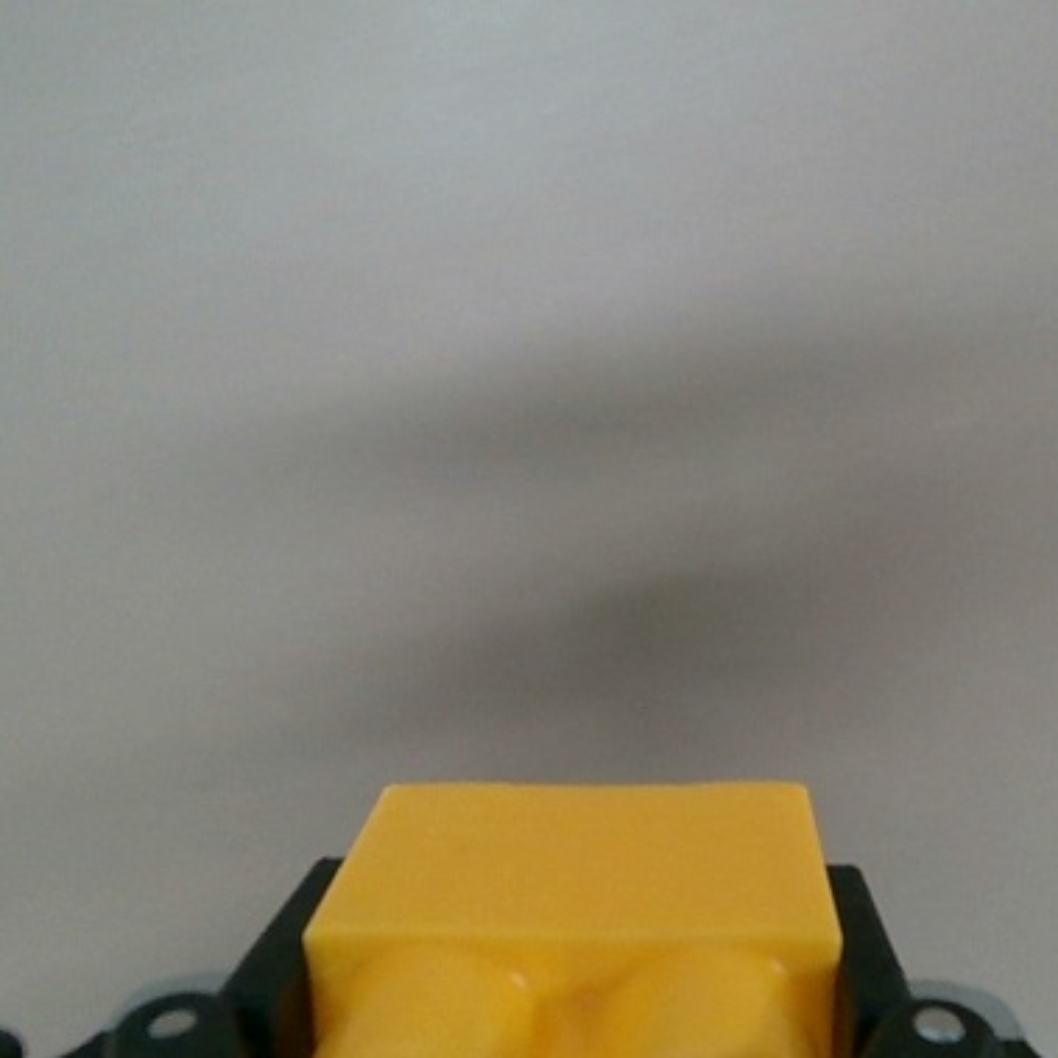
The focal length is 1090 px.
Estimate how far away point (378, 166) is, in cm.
29.4
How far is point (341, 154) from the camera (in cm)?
29.3
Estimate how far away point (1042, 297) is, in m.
0.32
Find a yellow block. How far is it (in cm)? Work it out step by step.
Location: (556, 970)
Endpoints: (311, 971), (836, 971)
Size in the image = 836 - 311 = 525 px
Physical size ≈ 6.2 cm
Depth = focal length · physical size / size in the image = 1090 · 6.2 / 525 = 12.9 cm
